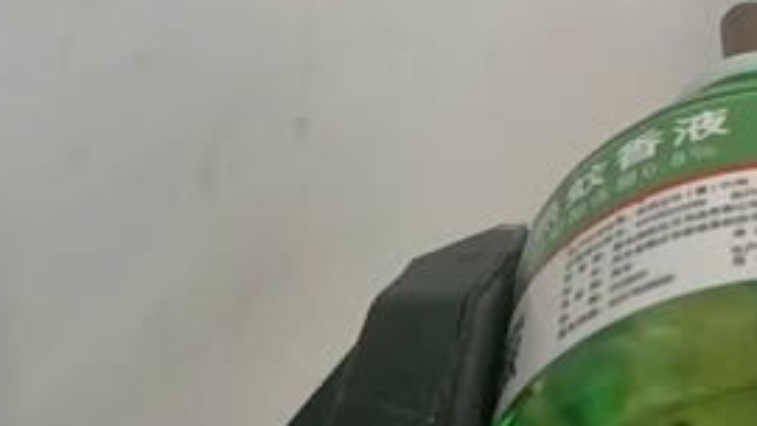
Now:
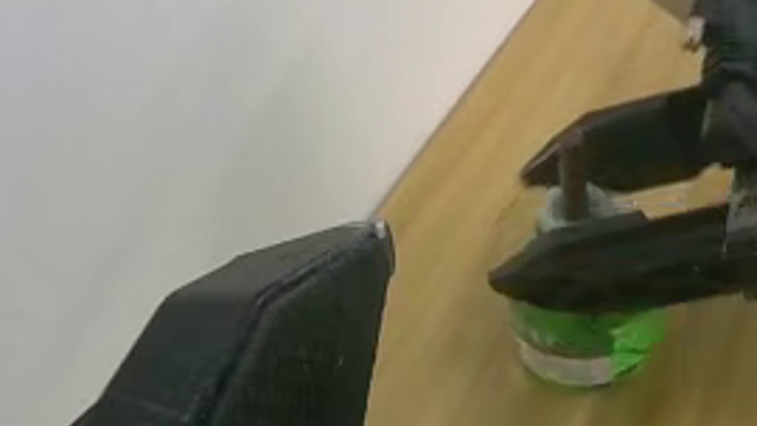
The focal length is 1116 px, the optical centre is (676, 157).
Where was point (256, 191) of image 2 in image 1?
out of view
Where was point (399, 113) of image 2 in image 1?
out of view
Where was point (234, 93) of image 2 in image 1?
out of view
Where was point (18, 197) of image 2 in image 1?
out of view
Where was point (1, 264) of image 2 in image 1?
out of view
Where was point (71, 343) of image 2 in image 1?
out of view
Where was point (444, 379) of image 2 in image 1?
out of view
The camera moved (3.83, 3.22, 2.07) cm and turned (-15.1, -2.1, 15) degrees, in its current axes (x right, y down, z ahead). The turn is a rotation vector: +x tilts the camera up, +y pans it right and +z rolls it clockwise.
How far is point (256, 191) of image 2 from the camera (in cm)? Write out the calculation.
Match in image 1: out of view, so can't triangulate
Estimated depth: about 29.8 cm
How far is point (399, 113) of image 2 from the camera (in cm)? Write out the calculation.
Match in image 1: out of view, so can't triangulate
Estimated depth: about 36.6 cm
